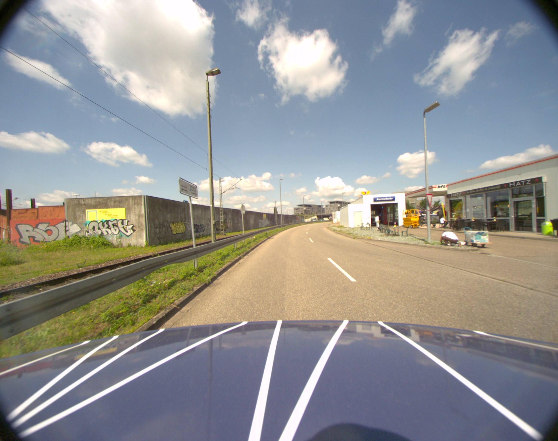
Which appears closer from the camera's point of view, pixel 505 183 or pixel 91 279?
pixel 91 279

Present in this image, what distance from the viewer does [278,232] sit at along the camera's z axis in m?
25.3

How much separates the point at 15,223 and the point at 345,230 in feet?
97.3

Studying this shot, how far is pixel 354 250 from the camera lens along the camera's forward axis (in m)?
10.0

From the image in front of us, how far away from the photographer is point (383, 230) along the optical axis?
63.6ft

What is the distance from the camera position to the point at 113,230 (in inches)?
593

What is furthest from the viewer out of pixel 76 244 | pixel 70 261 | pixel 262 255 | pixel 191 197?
pixel 76 244

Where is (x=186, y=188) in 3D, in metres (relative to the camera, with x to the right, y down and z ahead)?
(-2.66, -0.96, 5.55)

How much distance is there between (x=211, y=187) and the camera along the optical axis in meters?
11.0

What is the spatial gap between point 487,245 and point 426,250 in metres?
2.49

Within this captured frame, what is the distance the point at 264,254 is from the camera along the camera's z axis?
991cm

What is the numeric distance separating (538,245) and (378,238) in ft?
24.0

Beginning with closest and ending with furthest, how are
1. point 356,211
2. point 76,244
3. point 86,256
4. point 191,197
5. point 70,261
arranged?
point 191,197, point 70,261, point 86,256, point 76,244, point 356,211

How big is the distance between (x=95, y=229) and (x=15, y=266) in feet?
21.2

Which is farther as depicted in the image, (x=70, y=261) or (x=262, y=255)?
(x=70, y=261)

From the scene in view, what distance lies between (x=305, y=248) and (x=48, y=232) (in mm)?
19715

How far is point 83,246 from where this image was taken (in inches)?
557

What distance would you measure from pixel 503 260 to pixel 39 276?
17236 mm

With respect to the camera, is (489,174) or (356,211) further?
(356,211)

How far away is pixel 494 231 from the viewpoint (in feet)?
47.7

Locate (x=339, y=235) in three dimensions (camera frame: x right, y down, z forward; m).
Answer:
(5.86, 1.25, 19.24)

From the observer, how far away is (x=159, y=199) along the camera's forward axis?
54.6 ft

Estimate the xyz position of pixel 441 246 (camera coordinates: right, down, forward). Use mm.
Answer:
(8175, 1229, 9947)
